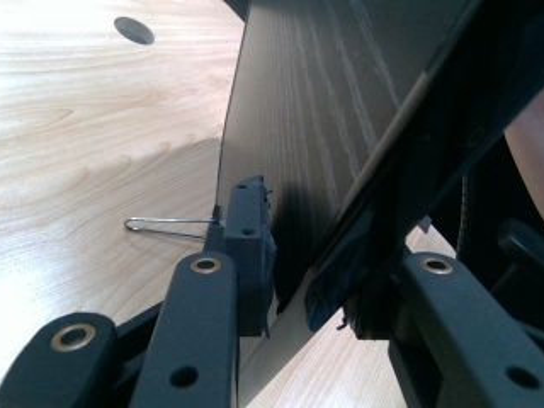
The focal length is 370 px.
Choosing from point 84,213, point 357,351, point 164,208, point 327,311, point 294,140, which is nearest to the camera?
point 327,311

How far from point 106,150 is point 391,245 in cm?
30.6

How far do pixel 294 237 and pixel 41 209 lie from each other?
23.9 cm

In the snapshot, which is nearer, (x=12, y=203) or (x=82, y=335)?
(x=82, y=335)

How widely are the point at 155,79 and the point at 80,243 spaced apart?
0.752ft

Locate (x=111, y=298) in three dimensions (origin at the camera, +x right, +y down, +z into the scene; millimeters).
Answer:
(-111, 65, 251)

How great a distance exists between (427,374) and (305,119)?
0.208 feet

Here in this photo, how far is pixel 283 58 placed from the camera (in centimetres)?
15.4

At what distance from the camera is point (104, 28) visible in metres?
0.416

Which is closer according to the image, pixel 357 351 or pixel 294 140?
pixel 294 140

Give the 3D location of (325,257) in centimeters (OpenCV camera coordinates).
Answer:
(1.1, 1.1, 7.3)

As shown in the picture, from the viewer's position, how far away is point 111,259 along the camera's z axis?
10.50 inches

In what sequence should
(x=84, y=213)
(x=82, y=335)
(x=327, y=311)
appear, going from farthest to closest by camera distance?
1. (x=84, y=213)
2. (x=327, y=311)
3. (x=82, y=335)

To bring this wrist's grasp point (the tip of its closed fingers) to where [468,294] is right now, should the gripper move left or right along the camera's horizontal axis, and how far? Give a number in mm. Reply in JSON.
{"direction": "right", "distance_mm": 30}

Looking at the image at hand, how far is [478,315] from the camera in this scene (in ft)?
0.205

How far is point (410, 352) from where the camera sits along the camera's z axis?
7.7 cm

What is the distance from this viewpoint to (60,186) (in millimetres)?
276

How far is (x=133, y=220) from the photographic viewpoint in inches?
11.64

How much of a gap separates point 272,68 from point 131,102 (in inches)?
9.68

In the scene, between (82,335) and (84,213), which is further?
(84,213)

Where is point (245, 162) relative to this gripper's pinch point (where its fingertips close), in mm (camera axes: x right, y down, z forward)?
(-22, -26, 102)

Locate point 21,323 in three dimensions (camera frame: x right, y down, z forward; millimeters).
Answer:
(-149, 71, 213)

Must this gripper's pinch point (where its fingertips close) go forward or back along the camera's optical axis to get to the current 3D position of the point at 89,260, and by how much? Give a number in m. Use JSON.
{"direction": "forward", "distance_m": 0.145}

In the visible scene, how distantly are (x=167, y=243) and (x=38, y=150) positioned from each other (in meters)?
0.124

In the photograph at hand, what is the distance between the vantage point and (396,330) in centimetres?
8.1

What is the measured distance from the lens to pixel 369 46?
66 mm

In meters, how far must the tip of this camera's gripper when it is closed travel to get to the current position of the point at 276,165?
0.025
